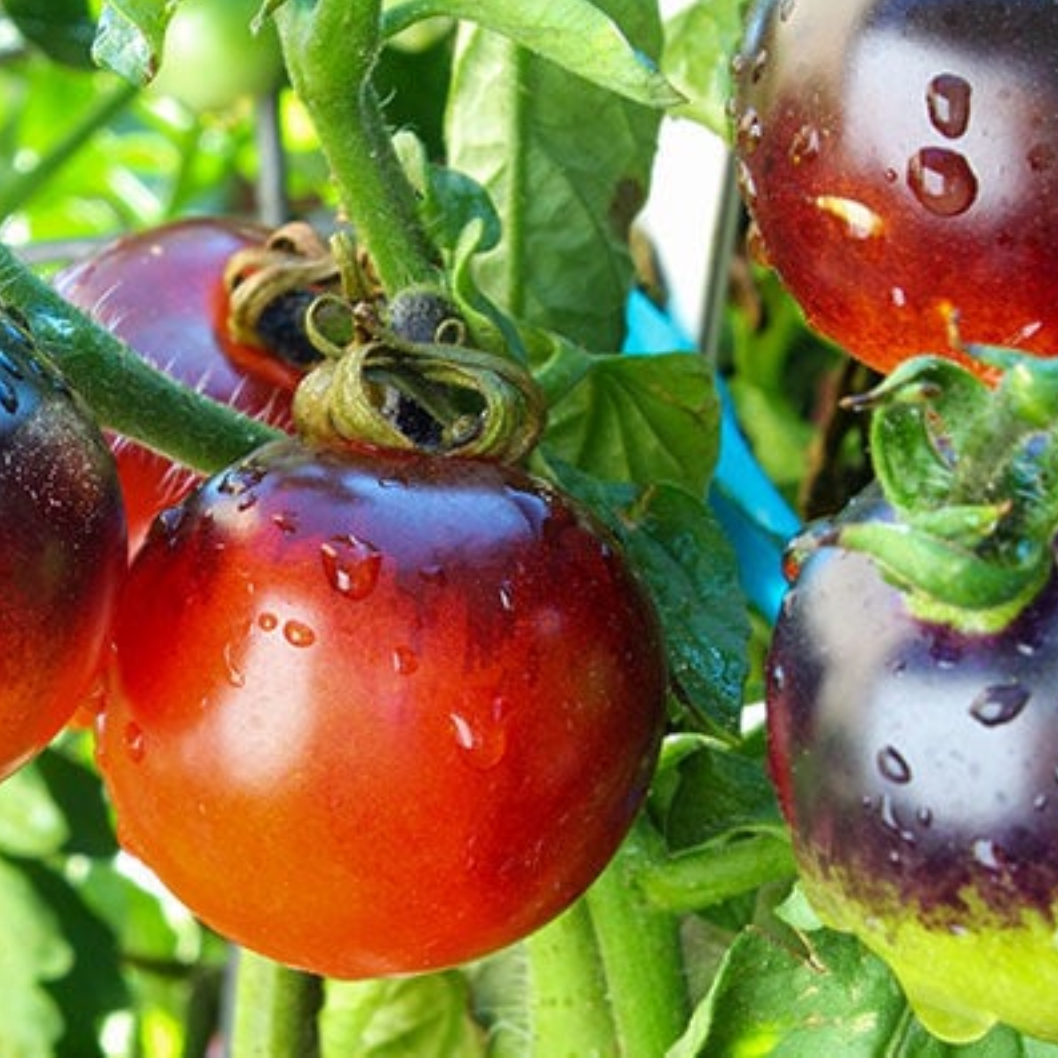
Report the point-to-point distance between the serrated green leaf at column 547, row 30 and the tomato leaf at column 680, row 587.
A) 0.07 m B) 0.14 m
A)

